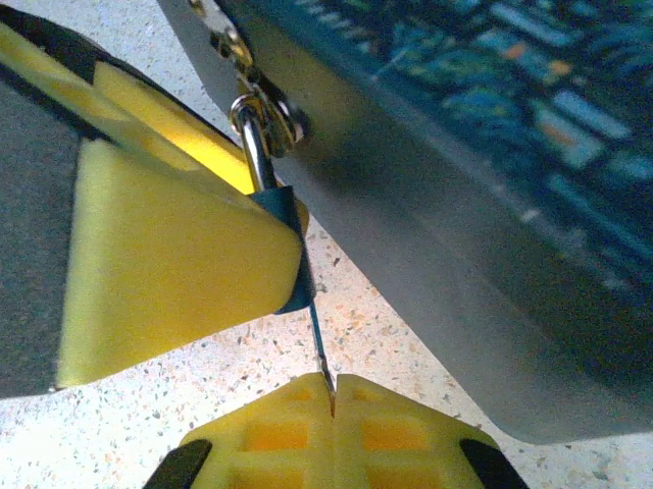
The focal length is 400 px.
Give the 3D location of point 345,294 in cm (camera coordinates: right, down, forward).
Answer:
(0.7, 1.8, 15.3)

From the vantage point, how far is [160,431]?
17.2 cm

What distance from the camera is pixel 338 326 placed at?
0.150m

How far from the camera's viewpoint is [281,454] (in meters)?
0.060

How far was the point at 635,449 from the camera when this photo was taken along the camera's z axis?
0.105 meters

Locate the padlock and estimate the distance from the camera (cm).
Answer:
(296, 283), 8.0 cm

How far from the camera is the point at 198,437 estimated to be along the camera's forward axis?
2.55 inches

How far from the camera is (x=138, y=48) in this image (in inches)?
10.34

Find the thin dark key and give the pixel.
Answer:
(318, 339)

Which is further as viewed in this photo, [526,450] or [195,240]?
[526,450]

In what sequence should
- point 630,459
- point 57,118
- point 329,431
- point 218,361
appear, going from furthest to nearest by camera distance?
point 218,361 > point 630,459 > point 329,431 > point 57,118

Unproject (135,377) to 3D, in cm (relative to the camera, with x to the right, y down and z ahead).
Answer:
(-9.1, 6.1, 18.6)

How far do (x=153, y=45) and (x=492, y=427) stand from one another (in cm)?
28.1

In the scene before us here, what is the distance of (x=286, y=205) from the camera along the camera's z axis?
7.7 centimetres

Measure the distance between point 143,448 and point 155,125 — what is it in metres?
0.145

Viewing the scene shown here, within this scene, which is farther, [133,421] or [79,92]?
[133,421]

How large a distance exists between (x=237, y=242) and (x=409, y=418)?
43 mm

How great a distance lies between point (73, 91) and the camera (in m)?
0.059

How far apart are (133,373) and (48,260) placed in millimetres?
160
